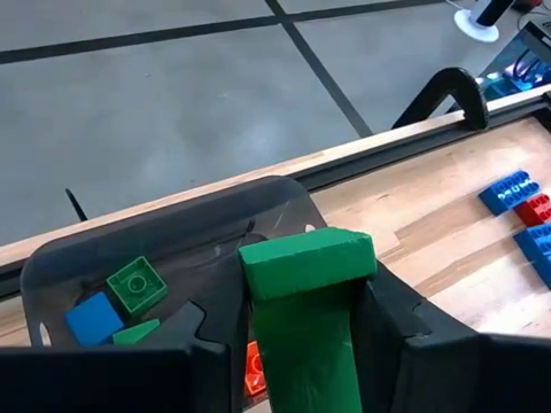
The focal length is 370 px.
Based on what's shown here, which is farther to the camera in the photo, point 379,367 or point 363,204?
point 363,204

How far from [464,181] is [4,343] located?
468mm

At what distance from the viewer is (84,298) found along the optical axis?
0.848 feet

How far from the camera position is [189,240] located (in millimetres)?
313

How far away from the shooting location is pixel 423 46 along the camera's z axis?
6.972 feet

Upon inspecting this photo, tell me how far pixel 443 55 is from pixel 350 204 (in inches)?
83.29

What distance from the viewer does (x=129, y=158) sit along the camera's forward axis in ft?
4.398

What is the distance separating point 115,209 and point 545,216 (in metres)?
1.167

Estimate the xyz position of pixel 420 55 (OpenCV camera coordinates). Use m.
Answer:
(0.795, -0.828, 2.076)

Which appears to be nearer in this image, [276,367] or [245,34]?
[276,367]

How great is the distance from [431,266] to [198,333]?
0.354 metres

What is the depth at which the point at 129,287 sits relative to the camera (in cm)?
26.4

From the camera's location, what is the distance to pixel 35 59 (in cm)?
146.7

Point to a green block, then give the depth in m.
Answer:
(307, 258), 0.086 m

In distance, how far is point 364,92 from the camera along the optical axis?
181.9 centimetres

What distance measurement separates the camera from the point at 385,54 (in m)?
2.005

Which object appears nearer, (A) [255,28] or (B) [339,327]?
(B) [339,327]

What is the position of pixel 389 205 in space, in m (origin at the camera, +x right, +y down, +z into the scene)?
(0.120, 0.000, 0.397)
